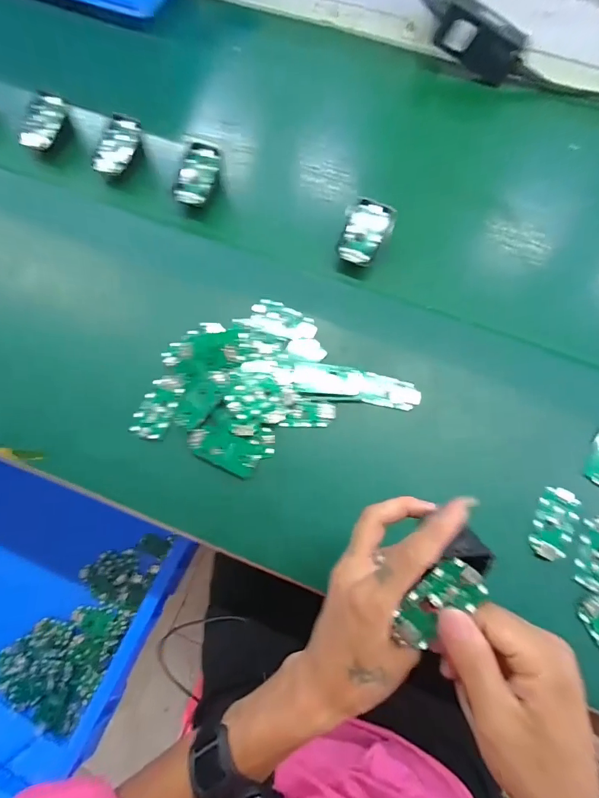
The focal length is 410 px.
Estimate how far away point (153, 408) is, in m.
0.401
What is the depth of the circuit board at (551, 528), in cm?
37.3
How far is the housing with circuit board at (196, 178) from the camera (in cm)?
47.5
